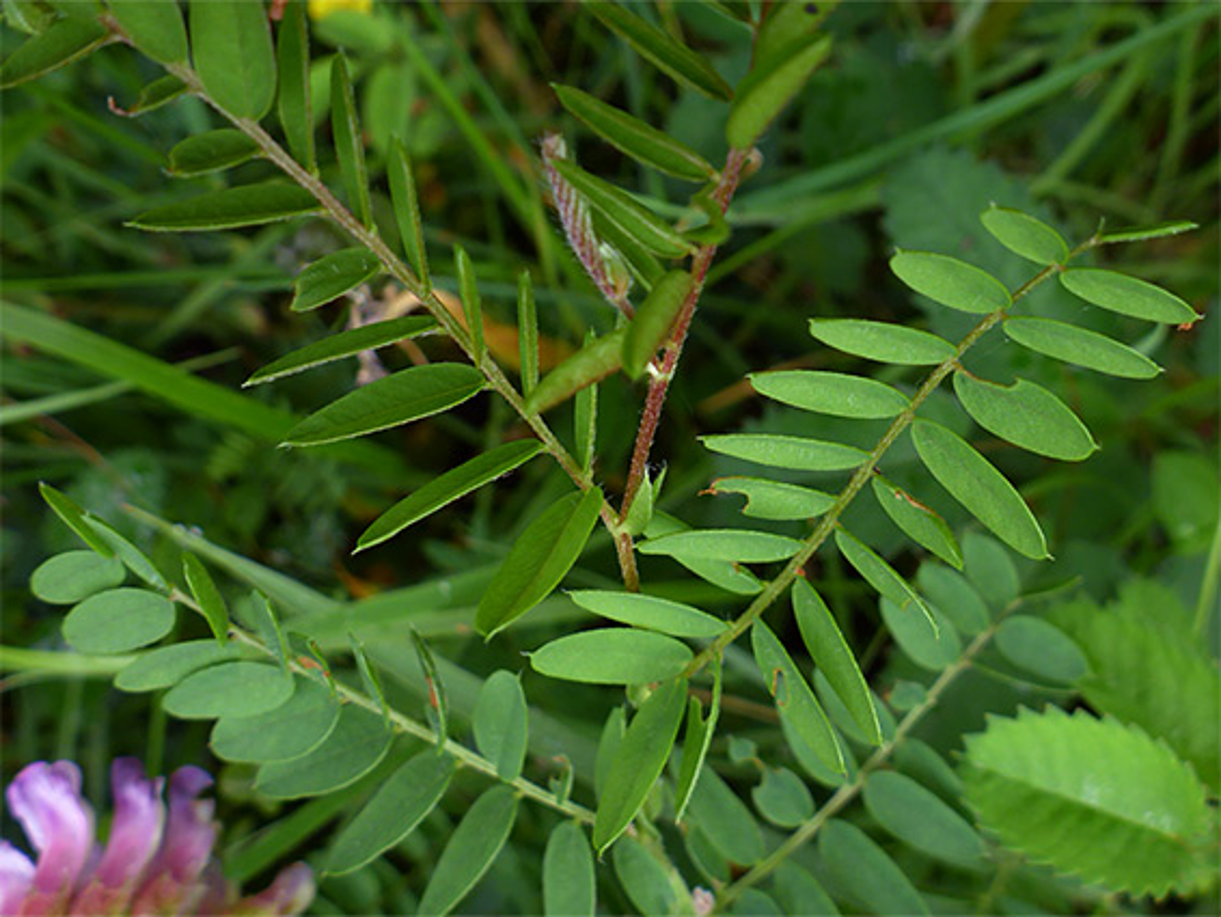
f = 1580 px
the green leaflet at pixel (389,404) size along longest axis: 2 centimetres
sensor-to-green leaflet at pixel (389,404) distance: 14 centimetres
